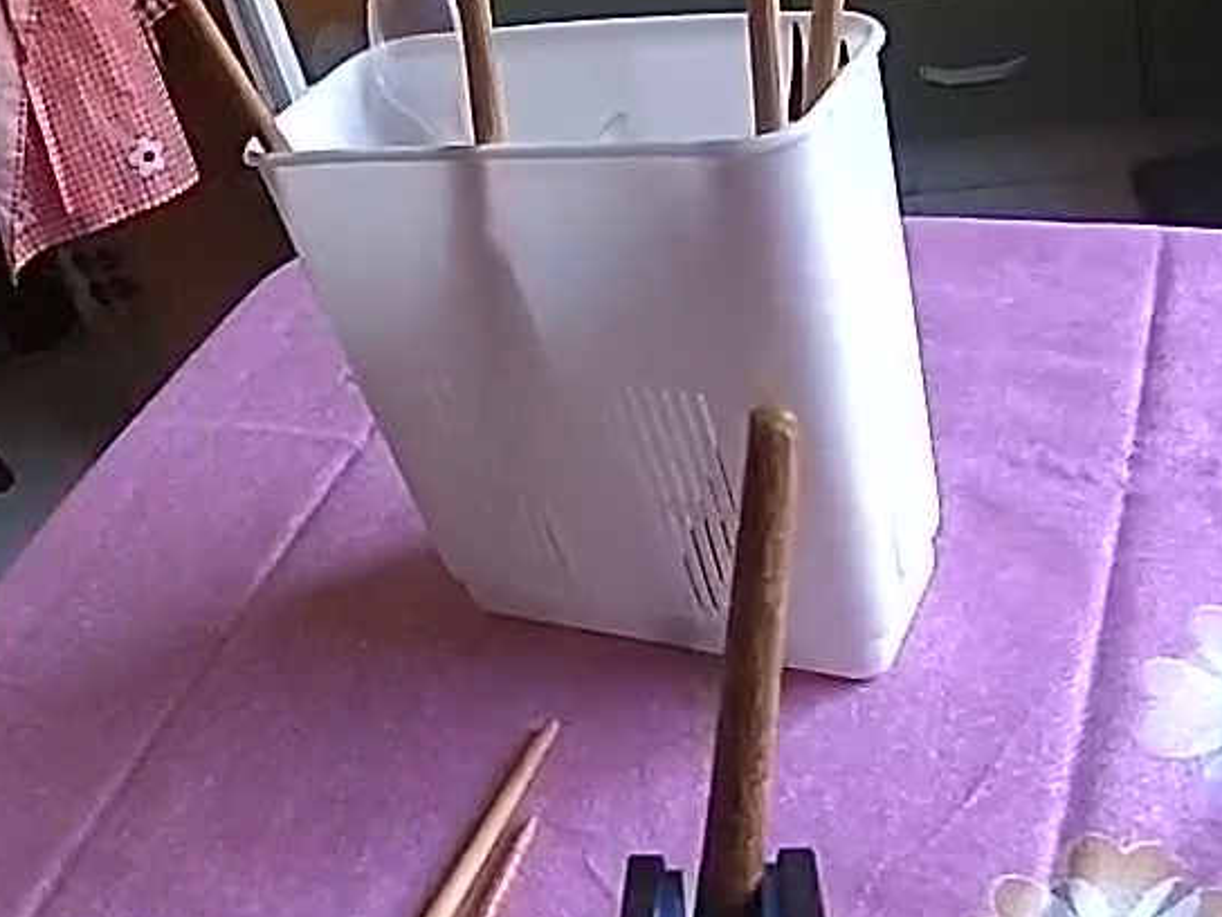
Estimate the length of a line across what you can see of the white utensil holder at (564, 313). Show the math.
True size: about 16.3 cm
Edge pixels: (561, 23), (637, 637)
Apparent size = sqrt((637 - 561)^2 + (637 - 23)^2) = 619 px
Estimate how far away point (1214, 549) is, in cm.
36.5
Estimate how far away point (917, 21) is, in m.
1.753
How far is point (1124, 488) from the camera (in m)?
0.391
